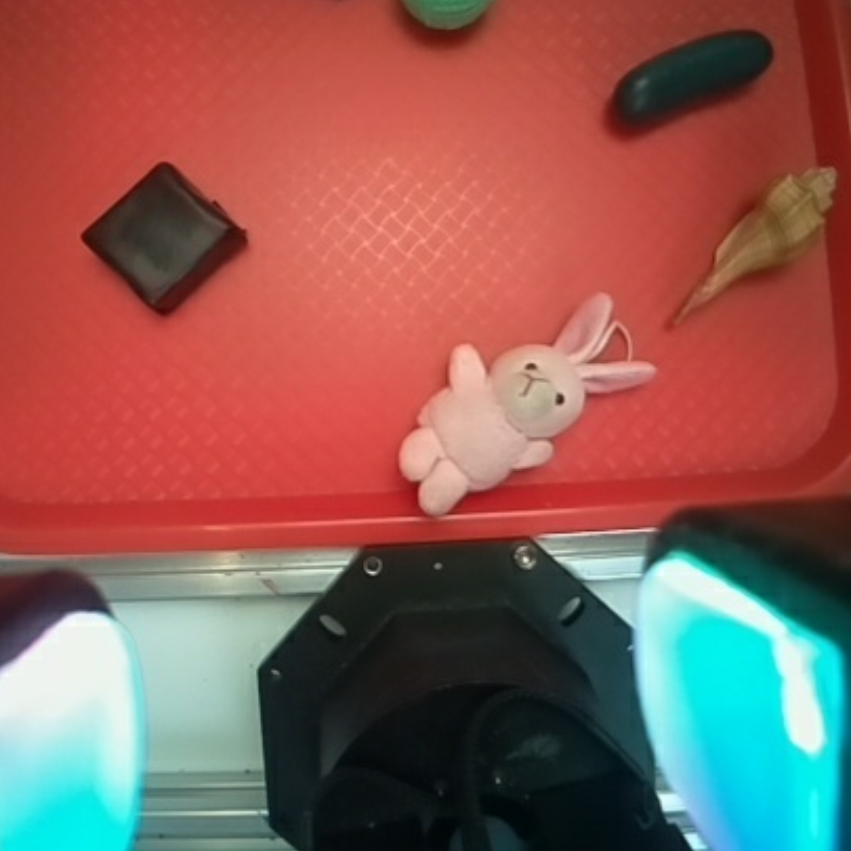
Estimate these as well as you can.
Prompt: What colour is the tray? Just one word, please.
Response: Red

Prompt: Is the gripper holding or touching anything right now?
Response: No, the gripper isn't holding or touching anything.

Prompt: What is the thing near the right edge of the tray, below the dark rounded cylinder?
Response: A seashell

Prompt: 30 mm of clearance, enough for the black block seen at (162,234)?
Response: no

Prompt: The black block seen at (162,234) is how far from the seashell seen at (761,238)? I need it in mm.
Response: approx. 229 mm

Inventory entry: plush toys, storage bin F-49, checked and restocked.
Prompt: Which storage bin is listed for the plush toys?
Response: The plush toys are listed in storage bin F-49.

